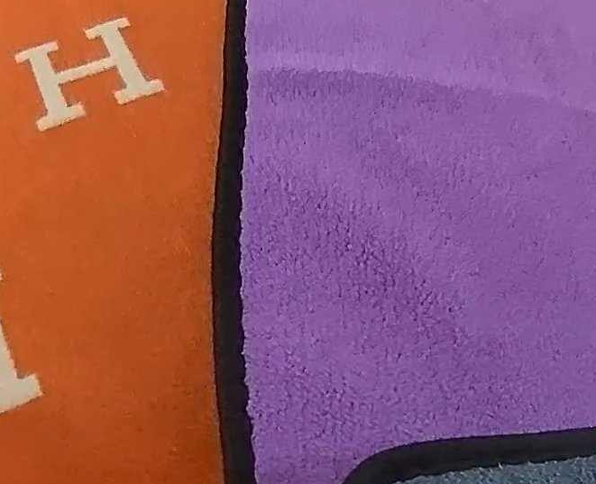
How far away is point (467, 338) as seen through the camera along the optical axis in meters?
0.151

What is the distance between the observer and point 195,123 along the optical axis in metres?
0.180

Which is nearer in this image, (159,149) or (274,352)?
(274,352)

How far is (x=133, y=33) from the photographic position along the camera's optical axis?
19.7 centimetres

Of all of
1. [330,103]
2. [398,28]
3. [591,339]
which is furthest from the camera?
[398,28]

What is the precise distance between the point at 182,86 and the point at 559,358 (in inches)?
5.99

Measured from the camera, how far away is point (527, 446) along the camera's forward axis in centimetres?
12.8

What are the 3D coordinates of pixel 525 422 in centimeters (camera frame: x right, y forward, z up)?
(6.5, 14.2, -4.9)

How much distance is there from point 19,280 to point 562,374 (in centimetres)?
16.4

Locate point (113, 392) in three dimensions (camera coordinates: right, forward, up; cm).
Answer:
(-4.9, 13.7, -3.8)

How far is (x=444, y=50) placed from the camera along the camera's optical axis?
8.09 inches

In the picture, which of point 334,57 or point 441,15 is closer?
point 334,57

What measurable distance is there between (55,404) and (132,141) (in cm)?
8.5

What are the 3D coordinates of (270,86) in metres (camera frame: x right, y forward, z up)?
(-0.010, 0.184, 0.054)

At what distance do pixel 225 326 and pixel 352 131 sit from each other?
78 mm

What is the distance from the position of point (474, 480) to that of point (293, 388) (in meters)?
0.052

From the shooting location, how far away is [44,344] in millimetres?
141

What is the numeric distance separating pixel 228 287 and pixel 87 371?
0.147ft

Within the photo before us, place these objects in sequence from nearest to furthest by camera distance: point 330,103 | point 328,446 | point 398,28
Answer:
point 328,446
point 330,103
point 398,28

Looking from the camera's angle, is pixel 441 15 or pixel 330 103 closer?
pixel 330 103

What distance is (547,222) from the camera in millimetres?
175

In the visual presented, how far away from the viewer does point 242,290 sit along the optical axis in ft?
0.490

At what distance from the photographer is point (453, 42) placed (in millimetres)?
209
